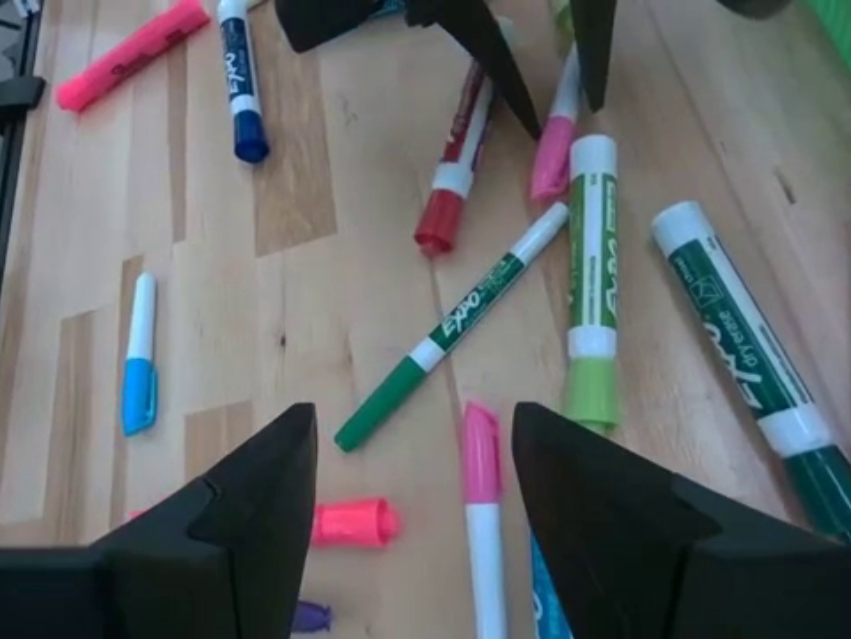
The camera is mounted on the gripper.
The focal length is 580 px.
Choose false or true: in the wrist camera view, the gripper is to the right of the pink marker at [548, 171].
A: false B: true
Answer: A: false
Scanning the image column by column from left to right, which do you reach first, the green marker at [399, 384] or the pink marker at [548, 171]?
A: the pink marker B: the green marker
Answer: B: the green marker
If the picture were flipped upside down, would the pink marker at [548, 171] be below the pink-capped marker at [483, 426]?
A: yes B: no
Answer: A: yes
